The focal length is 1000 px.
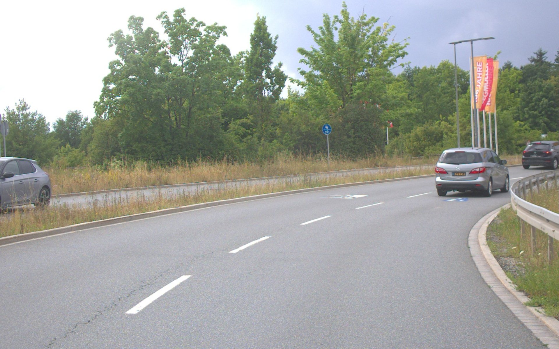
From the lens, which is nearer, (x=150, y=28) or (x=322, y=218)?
(x=322, y=218)

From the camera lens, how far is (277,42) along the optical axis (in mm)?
48850

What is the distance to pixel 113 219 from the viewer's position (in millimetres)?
21185

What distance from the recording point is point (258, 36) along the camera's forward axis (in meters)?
48.7

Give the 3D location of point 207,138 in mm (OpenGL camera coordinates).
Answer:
(-3759, 1756, -53679)

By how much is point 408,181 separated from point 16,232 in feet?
86.4

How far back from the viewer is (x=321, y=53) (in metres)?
63.8

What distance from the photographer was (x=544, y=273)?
12.5 m

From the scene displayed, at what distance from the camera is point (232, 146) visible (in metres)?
54.7

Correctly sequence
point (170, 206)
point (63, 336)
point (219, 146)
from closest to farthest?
1. point (63, 336)
2. point (170, 206)
3. point (219, 146)

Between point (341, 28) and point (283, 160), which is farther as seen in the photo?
point (341, 28)

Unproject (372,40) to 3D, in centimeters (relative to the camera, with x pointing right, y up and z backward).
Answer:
(629, 855, -6586)

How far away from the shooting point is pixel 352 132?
61842 millimetres

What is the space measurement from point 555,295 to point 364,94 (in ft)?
172

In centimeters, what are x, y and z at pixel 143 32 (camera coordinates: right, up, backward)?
(-737, 752, -5455)

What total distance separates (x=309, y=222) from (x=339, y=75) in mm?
43781

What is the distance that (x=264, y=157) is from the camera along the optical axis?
56.5 metres

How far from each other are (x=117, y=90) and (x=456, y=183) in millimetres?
26588

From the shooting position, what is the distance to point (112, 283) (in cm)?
1168

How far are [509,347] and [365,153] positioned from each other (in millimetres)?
53517

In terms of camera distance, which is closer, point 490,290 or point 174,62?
point 490,290

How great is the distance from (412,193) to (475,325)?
2497 cm

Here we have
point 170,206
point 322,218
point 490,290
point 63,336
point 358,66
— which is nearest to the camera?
point 63,336
